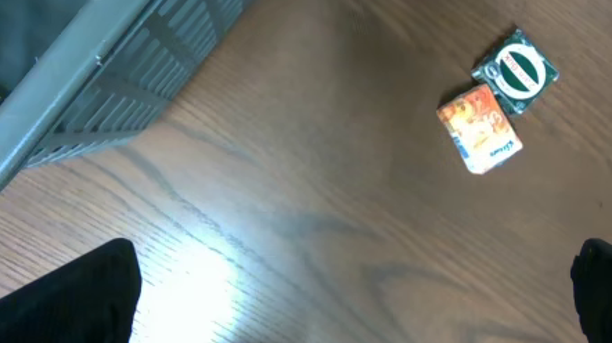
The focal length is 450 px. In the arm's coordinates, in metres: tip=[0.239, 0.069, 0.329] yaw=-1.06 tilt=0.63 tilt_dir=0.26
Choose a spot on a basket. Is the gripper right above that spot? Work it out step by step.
Basket: pixel (14, 94)
Where the gripper would land: (289, 194)
Offset right in the picture: about -0.113 m
Offset up in the picture: about 0.047 m
Picture right, in the arm's axes = (cos(yaw), sin(yaw)) = (cos(-1.06), sin(-1.06)) = (0.489, -0.872)
Picture up, in the arm's axes = (-sin(yaw), cos(yaw)) = (0.872, 0.489)
Move = offset right * picture right + offset up * picture up = -0.113 * (0.489, -0.872) + 0.047 * (0.872, 0.489) = (-0.014, 0.122) m
Target = tip + move = (0.239, 0.069) + (-0.014, 0.122) = (0.225, 0.191) m
Length of the move = sqrt((-0.014)^2 + 0.122^2) = 0.123 m
Lined up (within 0.02 m)? 0.123 >= 0.02, so no
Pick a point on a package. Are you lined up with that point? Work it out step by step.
Package: pixel (474, 118)
Where the gripper would land: (289, 194)
Offset right in the picture: about 0.171 m
Offset up in the picture: about 0.073 m
Picture right, in the arm's axes = (cos(yaw), sin(yaw)) = (cos(-1.06), sin(-1.06)) = (0.489, -0.872)
Picture up, in the arm's axes = (-sin(yaw), cos(yaw)) = (0.872, 0.489)
Move = offset right * picture right + offset up * picture up = 0.171 * (0.489, -0.872) + 0.073 * (0.872, 0.489) = (0.147, -0.113) m
Target = tip + move = (0.239, 0.069) + (0.147, -0.113) = (0.386, -0.044) m
Length of the move = sqrt(0.147^2 + (-0.113)^2) = 0.185 m
Lined up (within 0.02 m)? 0.185 >= 0.02, so no
